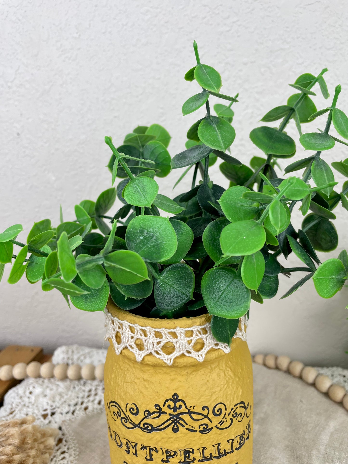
Seen from the camera, the round green leaf seen at (151,238) lies at a depth of 29 centimetres.
Relative to the camera, the crocheted doily seen at (165,339) sits at a depth of 32 centimetres.
The depth of the surface at (236,394) is 35 centimetres.
Between the surface at (251,269) and the surface at (138,325), the more distant from the lens is the surface at (138,325).
The photo places the surface at (187,292) at a depth of 31 centimetres.
